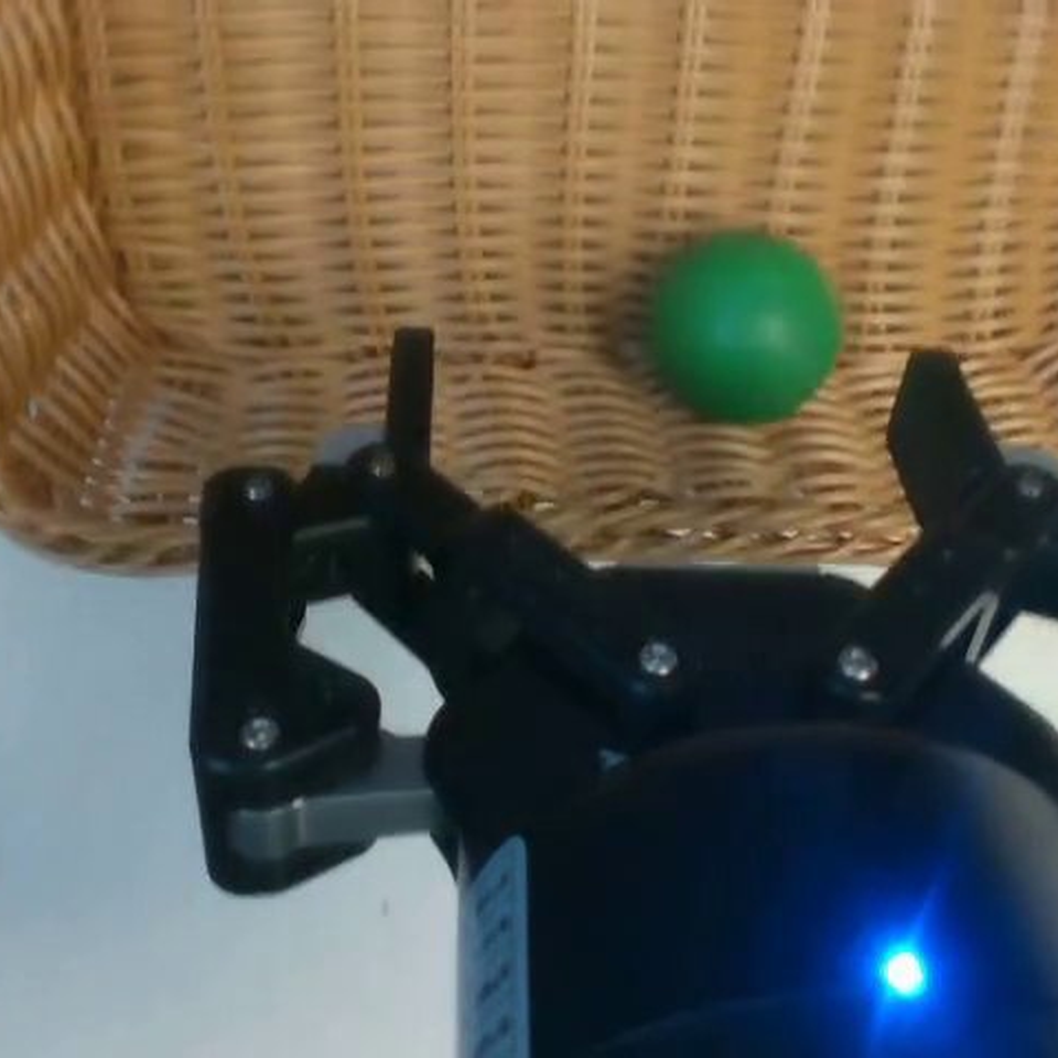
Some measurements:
(1) The green ball — how wide is it in reality (inches)? Tell me briefly.
Solution: Best guess: 1.7 inches.
(2) How far is the green ball from where the picture was taken (inches)? Tell me briefly.
Solution: That's 12.0 inches.
